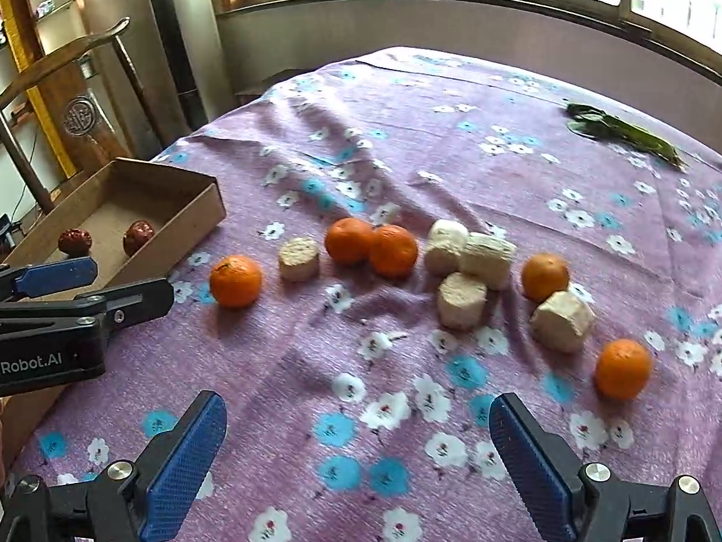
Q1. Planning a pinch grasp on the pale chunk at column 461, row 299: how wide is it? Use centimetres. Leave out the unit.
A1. 2.9

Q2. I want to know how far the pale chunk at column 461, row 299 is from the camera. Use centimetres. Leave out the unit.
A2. 20.2

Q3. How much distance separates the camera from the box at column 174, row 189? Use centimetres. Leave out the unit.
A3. 32.4

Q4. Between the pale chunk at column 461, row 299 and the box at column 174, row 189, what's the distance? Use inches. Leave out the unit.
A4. 11.6

